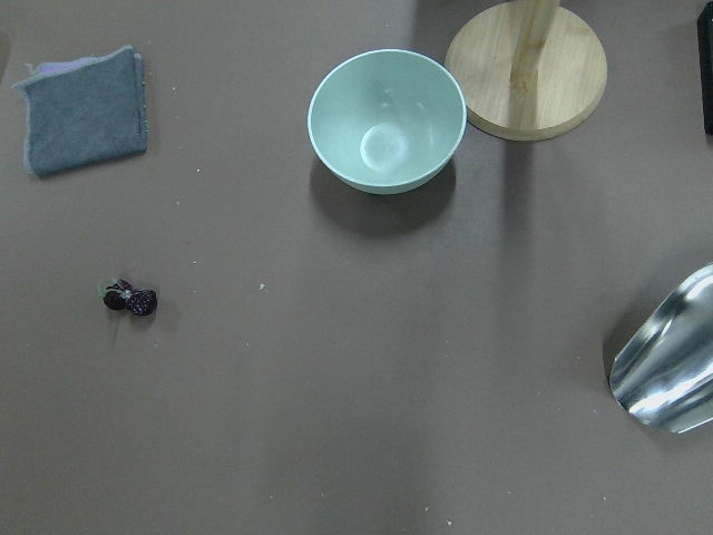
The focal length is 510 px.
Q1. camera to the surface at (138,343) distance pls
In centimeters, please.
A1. 46.2

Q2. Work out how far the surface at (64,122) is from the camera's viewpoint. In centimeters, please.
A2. 52.7

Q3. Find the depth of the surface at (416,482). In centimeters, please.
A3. 40.5

